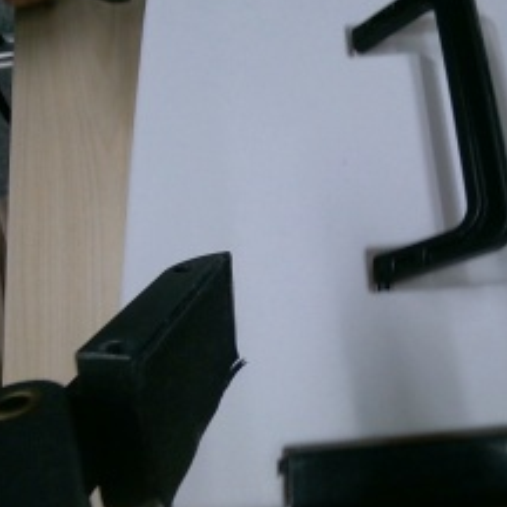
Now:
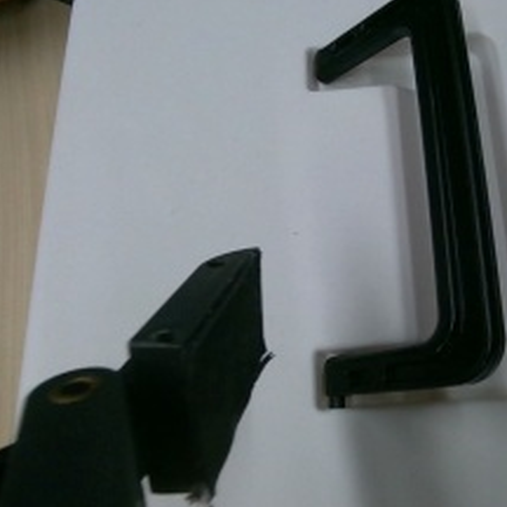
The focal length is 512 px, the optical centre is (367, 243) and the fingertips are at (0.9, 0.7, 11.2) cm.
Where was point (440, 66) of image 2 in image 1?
[460, 33]
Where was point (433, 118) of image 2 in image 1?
[457, 74]
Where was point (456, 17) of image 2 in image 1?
out of view
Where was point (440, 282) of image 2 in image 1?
[467, 183]
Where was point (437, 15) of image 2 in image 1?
out of view
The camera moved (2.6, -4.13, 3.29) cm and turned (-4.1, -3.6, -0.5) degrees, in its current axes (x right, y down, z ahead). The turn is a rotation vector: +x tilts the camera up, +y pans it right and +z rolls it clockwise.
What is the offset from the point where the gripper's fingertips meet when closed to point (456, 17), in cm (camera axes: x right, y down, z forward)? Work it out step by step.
In image 1: out of view, so can't triangulate
Depth ≈ 14.0 cm
Right of the camera = (x - centre x) × depth / focal length = (456 - 367) × 14.0 / 512 = 2.4 cm
Down from the camera = (y - centre y) × depth / focal length = (17 - 243) × 14.0 / 512 = -6.2 cm
Offset = (right, down, depth) - fingertips = (2.4, -6.2, 14.0) - (0.9, 0.7, 11.2) = (1.5, -6.9, 2.8) cm
Between the fingers? no
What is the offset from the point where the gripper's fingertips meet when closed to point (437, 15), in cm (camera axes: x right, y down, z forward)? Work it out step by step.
In image 1: out of view, so can't triangulate
Depth ≈ 14.0 cm
Right of the camera = (x - centre x) × depth / focal length = (437 - 367) × 14.0 / 512 = 1.9 cm
Down from the camera = (y - centre y) × depth / focal length = (15 - 243) × 14.0 / 512 = -6.2 cm
Offset = (right, down, depth) - fingertips = (1.9, -6.2, 14.0) - (0.9, 0.7, 11.2) = (1.0, -6.9, 2.8) cm
Between the fingers? no
